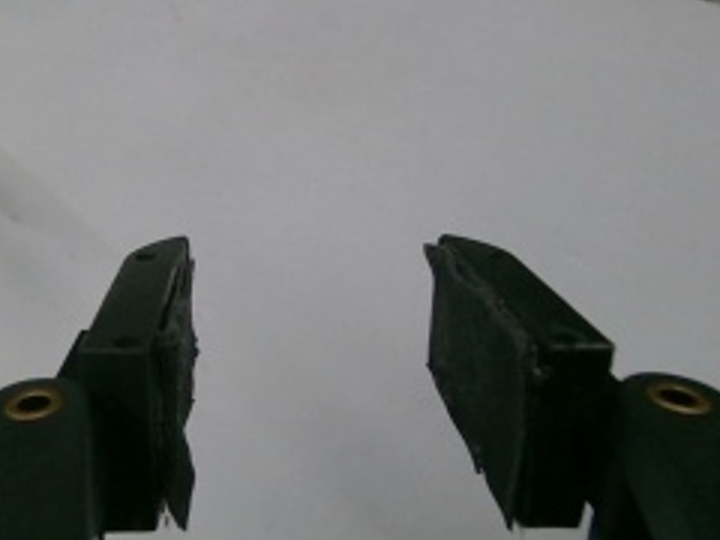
- Euclidean the spot at pixel (x=664, y=430)–the spot at pixel (x=340, y=271) (inches): 7.3
- the spot at pixel (x=418, y=394) to the spot at pixel (x=154, y=412) straight line (inches): 6.3
- the spot at pixel (x=148, y=511) depth from viewpoint (inches): 2.8
- the spot at pixel (x=622, y=229) distance to camera (inches): 10.6
- Euclidean the spot at pixel (x=622, y=229)–the spot at pixel (x=148, y=511) (inches): 9.3
- the spot at pixel (x=340, y=271) camera depth (inches): 9.8
- the spot at pixel (x=427, y=178) range from camera (inches): 11.0
